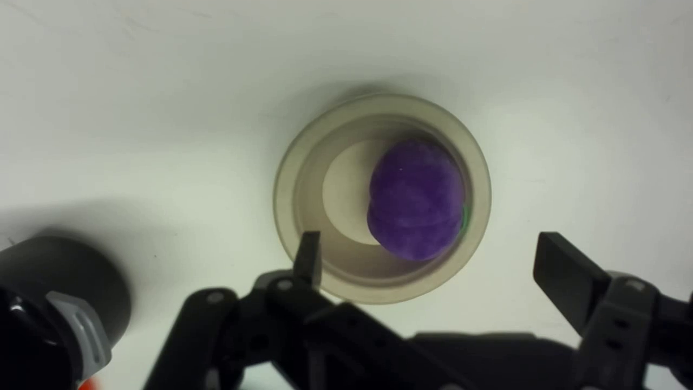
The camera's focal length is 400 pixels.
(1) Let me know the depth of the bowl. Answer in mm. Just the number.
Solution: 318
(2) Is the purple plush toy more than 30 millimeters in width? Answer yes or no.
Solution: yes
(3) the depth at the purple plush toy? Answer in mm. Just the number.
Solution: 258
(4) How far apart, point to point, are the bowl at (345, 197) and the purple plush toy at (417, 200)? Answer in mm. Just the number.
Solution: 76
